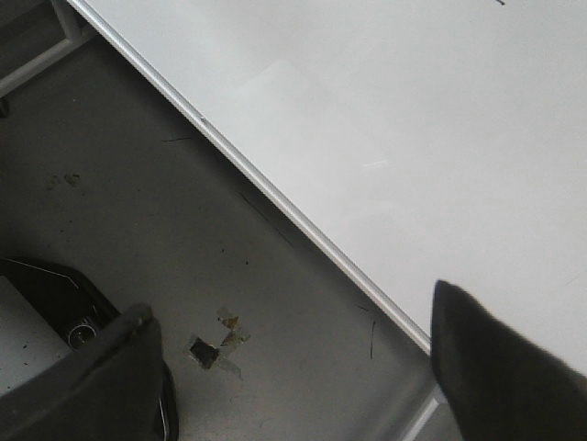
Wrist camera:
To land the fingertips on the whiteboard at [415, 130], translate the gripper 10 cm right, 0 cm up and 28 cm forward.
